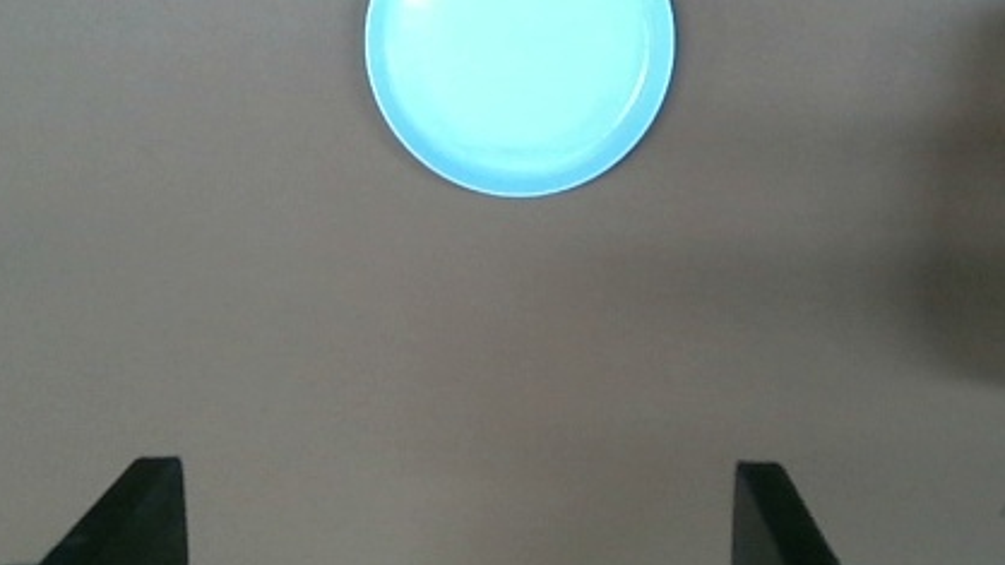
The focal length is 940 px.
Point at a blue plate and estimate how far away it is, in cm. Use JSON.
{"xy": [522, 39], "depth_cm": 57.5}
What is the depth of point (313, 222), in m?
0.597
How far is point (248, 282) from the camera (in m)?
0.602
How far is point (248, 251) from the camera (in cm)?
60.0
